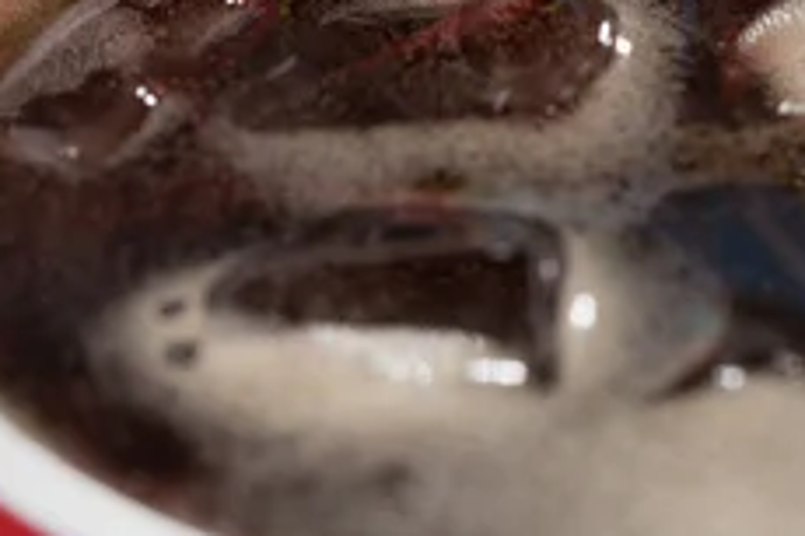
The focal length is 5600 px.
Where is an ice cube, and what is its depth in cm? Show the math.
Location: (348, 320)
Endpoints: (96, 359), (561, 282)
Span in the image = √((561 - 96)² + (359 - 282)²) = 471 px
Physical span ≈ 2.7 cm
Distance = focal length × physical span / span in the image = 5600 × 2.7 / 471 = 32.1 cm
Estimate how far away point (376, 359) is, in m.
0.32
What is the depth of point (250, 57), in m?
0.34
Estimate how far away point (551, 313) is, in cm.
32.0
